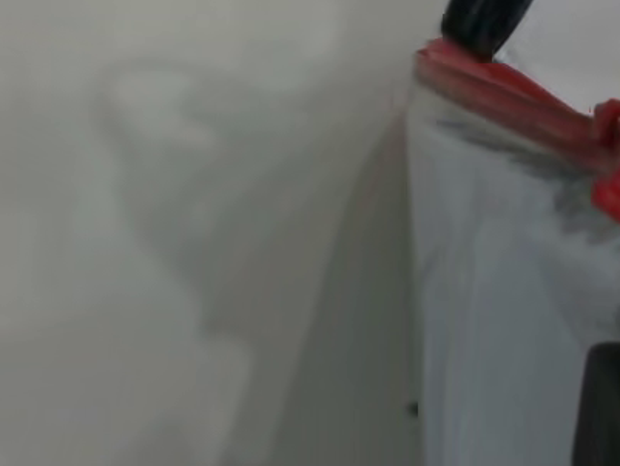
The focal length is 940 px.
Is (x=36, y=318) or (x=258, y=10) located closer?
(x=36, y=318)

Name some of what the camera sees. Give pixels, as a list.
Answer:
- bag (455,71)

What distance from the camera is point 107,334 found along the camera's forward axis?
0.912 ft

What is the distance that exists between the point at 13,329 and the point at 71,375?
0.021 meters

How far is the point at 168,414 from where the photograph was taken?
0.897ft

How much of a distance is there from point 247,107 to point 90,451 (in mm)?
131

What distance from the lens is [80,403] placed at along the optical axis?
267mm

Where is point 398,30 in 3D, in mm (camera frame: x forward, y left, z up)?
(373, -35, 81)

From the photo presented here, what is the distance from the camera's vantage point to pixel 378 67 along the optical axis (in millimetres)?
361

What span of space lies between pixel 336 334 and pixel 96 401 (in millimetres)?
79

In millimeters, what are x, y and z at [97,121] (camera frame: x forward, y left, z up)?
(310, 70, 37)

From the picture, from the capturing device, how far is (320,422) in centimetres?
28.8

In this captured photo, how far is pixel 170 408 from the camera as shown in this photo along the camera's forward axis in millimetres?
274

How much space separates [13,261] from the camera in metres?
0.280

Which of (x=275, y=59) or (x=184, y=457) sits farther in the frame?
(x=275, y=59)

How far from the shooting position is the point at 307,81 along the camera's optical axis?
347mm

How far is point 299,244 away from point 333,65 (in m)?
0.079

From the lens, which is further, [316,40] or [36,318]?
[316,40]
